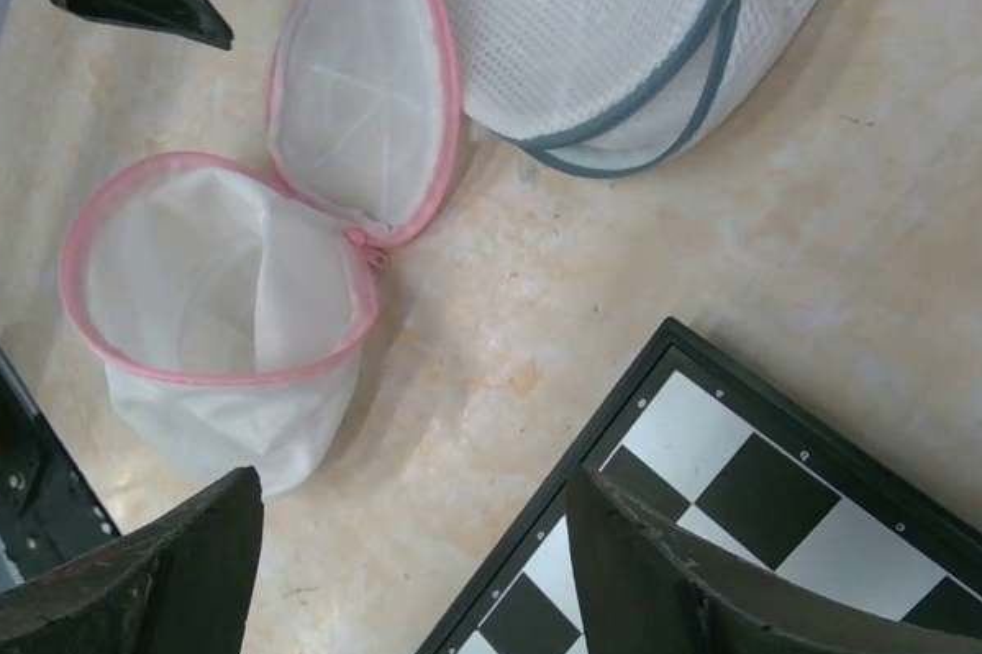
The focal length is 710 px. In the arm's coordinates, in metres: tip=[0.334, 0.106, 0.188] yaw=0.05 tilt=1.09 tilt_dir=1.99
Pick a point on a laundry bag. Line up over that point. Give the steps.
Laundry bag: at (217, 258)
Spot straight below the gripper: (645, 470)
Offset right in the picture ≈ -0.241 m
Offset up in the picture ≈ 0.119 m
Picture right, in the arm's axes = (cos(yaw), sin(yaw)) = (cos(0.05), sin(0.05)) = (0.999, 0.050)
Picture up, in the arm's axes = (-sin(yaw), cos(yaw)) = (-0.050, 0.999)
Move = offset right × picture right + offset up × picture up = -0.241 × (0.999, 0.050) + 0.119 × (-0.050, 0.999) = (-0.247, 0.107) m
Goal = tip + move = (0.334, 0.106) + (-0.247, 0.107) = (0.087, 0.213) m
Length of the move = √((-0.247)² + 0.107²) = 0.269 m
Lined up before moving (within 0.02 m)? 0.269 ≥ 0.02, so no
